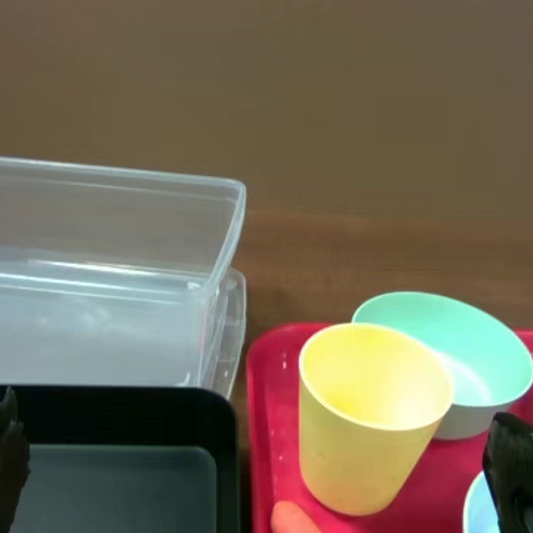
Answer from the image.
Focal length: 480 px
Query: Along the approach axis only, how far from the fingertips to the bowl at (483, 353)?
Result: The remaining forward travel before the fingers are even with the bowl at (483, 353) is 0.230 meters.
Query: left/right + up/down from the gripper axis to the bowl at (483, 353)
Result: To line the gripper up with the bowl at (483, 353) in its own frame, it should move 0.175 meters right and 0.147 meters down.
